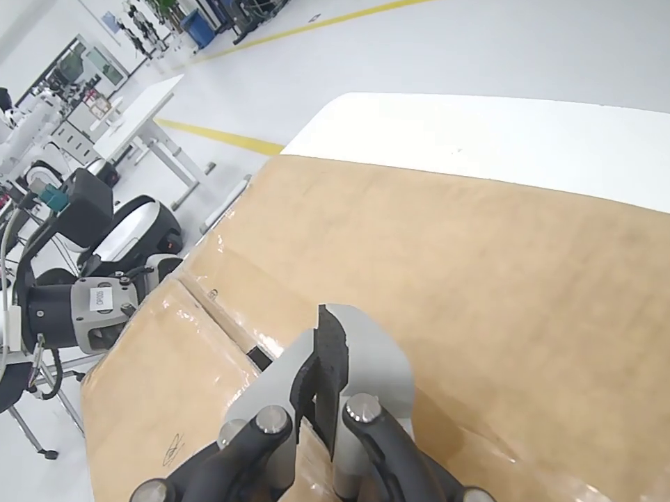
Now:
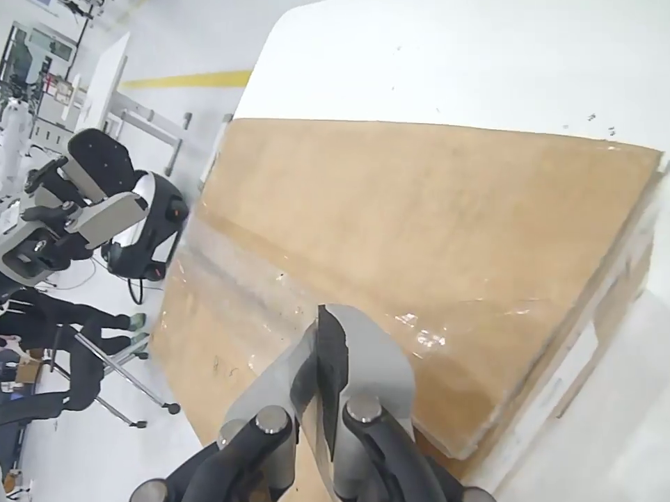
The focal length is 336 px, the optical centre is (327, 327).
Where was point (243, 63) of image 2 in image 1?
[279, 137]
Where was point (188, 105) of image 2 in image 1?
[214, 156]
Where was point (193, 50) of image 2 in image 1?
[235, 112]
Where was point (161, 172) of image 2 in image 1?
[169, 204]
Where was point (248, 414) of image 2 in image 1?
on the gripper
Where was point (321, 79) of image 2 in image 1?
[367, 158]
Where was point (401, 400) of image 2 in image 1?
moved
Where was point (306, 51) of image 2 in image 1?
[357, 130]
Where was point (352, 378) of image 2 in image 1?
moved
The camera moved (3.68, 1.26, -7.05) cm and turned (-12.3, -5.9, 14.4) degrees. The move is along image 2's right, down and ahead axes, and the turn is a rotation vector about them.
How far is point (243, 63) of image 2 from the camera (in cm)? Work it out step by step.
Match in image 1: (279, 137)
Lens distortion: too large to triangulate
Depth by eye ≈ 192.7 cm
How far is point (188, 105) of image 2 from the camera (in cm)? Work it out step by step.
Match in image 1: (214, 156)
Lens distortion: too large to triangulate
Depth by eye ≈ 238.1 cm
